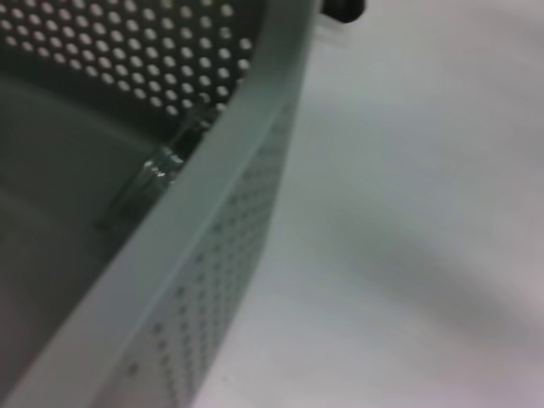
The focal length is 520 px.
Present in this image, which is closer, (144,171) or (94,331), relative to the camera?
(94,331)

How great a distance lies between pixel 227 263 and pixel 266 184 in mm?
31

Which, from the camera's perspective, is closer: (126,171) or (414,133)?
(126,171)

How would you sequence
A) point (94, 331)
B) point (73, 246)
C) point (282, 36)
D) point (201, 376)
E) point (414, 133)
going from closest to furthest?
point (94, 331) → point (282, 36) → point (201, 376) → point (73, 246) → point (414, 133)

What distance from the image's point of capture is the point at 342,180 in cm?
30.4

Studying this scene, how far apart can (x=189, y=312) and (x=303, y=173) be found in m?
0.175

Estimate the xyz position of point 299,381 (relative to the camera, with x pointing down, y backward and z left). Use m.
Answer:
(0.078, -0.234, -0.015)

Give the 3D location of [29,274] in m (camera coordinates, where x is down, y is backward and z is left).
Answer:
(0.032, -0.247, 0.112)

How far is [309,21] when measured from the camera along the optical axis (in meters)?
0.110

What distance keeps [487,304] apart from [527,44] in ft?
0.779

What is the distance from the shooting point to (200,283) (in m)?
0.140

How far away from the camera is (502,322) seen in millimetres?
261

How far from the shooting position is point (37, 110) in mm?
302

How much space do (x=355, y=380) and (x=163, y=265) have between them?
176mm

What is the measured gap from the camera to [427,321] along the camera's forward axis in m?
0.257

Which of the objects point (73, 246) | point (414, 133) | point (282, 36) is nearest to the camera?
point (282, 36)

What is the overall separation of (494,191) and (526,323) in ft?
0.273

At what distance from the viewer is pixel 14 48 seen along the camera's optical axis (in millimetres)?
289

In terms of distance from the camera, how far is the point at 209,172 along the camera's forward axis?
3.84 inches

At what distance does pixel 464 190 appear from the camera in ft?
1.011

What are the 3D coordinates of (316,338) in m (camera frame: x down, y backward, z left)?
(0.062, -0.246, -0.024)

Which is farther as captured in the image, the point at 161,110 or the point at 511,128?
the point at 511,128

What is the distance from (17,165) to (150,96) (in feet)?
0.268
